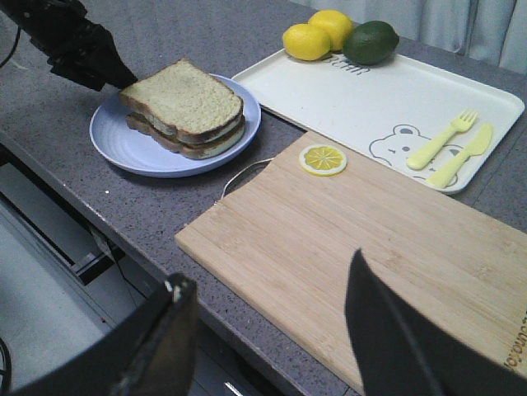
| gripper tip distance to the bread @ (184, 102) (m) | 0.44 |
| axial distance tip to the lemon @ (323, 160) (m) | 0.38 |
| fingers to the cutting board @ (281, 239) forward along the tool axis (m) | 0.27 |
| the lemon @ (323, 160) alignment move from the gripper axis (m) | right 0.07, down 0.07 |
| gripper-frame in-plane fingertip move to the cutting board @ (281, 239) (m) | right 0.02, down 0.12 |
